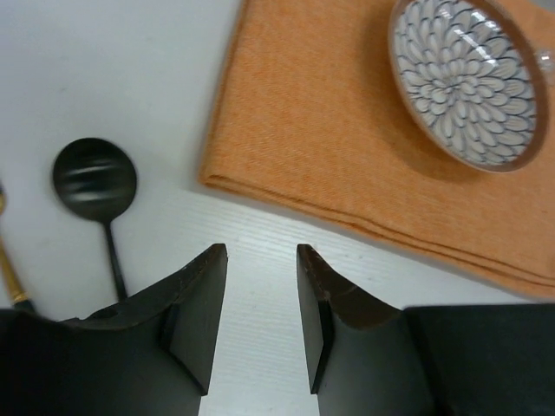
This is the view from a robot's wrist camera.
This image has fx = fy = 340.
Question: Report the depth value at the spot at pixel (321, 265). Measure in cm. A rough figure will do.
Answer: 11

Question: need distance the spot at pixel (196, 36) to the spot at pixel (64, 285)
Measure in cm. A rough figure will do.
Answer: 21

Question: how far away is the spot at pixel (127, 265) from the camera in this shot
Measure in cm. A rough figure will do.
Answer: 22

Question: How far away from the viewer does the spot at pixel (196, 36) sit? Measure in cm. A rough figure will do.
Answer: 27

